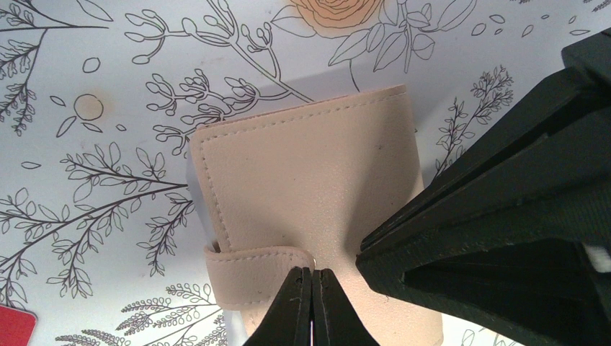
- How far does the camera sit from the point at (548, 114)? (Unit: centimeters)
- It's 7.2 cm away.
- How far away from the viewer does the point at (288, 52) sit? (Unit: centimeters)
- 11.1 cm from the camera.
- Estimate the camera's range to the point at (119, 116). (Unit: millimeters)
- 106 mm from the camera.
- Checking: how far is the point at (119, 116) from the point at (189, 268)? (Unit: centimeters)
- Straight line: 6.0 cm.
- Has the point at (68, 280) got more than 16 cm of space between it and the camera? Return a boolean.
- false
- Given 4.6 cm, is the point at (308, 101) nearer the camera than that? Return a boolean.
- false
